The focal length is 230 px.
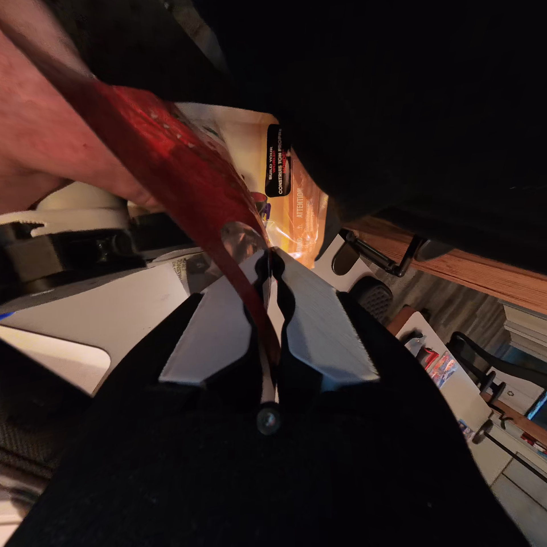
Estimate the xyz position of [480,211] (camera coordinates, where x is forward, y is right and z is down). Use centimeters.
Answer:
(17.2, 15.5, -4.6)

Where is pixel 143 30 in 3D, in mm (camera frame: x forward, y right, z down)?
(233, -132, -247)

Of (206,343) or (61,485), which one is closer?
(61,485)

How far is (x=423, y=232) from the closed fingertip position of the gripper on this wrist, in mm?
205

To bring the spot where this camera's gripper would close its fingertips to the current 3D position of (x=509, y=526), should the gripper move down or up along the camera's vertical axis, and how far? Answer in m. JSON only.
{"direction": "down", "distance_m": 0.060}

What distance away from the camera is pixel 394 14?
0.359 ft

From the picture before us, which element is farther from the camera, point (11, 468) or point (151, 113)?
point (11, 468)

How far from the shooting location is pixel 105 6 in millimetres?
216

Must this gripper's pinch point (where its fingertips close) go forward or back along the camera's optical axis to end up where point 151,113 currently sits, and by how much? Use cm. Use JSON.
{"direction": "back", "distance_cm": 5.0}

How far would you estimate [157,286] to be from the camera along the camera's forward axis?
0.349 meters

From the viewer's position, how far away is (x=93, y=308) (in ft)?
1.050

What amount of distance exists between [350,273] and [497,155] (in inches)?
16.28

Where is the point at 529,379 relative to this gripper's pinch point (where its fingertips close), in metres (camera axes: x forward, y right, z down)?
(1.489, 1.829, 0.774)

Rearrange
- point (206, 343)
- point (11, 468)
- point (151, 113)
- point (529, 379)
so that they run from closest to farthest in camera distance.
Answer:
1. point (206, 343)
2. point (151, 113)
3. point (11, 468)
4. point (529, 379)

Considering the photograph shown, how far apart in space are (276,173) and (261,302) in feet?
0.822

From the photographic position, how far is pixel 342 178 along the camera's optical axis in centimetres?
24.0

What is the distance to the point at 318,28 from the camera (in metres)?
0.139

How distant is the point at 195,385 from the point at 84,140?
9.0cm

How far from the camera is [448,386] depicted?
3.208 ft

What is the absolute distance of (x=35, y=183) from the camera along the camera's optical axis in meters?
0.090

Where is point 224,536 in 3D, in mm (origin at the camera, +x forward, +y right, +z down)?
(37, -8, 42)

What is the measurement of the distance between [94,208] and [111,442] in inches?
3.68

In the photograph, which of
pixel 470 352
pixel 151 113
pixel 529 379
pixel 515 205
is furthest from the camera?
pixel 470 352

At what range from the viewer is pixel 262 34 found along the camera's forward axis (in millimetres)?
171

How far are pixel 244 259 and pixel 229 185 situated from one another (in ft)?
0.141

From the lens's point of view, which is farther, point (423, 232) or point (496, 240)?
point (423, 232)

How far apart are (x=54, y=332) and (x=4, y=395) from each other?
1.050 ft
